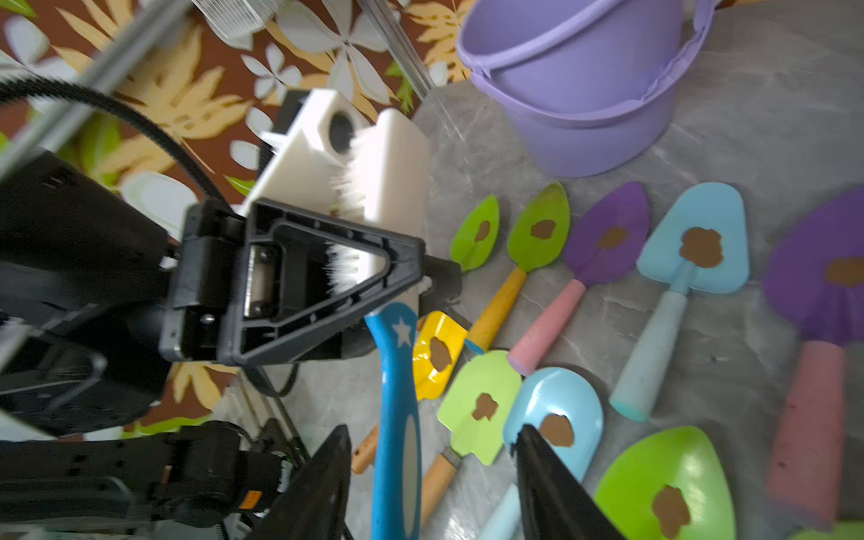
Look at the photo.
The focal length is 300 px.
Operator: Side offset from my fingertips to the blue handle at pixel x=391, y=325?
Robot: 0.017 m left
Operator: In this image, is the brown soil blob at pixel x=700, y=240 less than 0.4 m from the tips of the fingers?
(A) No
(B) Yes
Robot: B
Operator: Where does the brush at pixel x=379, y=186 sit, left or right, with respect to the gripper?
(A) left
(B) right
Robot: A
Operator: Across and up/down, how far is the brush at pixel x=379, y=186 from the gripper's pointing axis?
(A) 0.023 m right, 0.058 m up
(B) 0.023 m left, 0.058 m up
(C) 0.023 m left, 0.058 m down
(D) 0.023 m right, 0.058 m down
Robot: B
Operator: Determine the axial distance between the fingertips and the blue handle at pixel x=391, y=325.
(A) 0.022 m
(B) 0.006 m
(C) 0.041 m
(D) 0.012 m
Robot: C
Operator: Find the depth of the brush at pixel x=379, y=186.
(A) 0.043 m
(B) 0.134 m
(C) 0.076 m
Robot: B
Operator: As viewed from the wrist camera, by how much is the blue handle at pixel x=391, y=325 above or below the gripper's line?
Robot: 0.012 m up
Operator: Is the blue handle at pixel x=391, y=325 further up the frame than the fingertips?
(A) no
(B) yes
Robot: B
